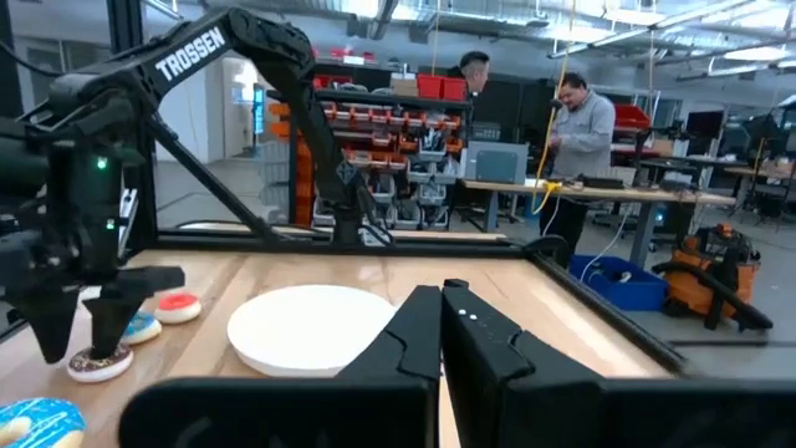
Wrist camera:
Q: Vertically, in the gripper's view, how far is the blue donut at pixel x=54, y=415 from the jaws' center line (meters)?
A: 0.170 m down
Q: What translation, sideways and vertical only, points the jaws at the white plate at pixel x=302, y=329 (meters)?
A: 0.125 m to the left, 0.220 m down
Q: Left or right: where is the blue donut at pixel x=54, y=415 relative to the jaws?
A: left
Q: If the hand keeps moving straight where it points, how far until the fingertips are level with the blue donut at pixel x=54, y=415 (meters)?
A: ~0.121 m
Q: In gripper-forward terms, how far away is the white plate at pixel x=302, y=329 from the tips (meters)?
A: ~0.297 m
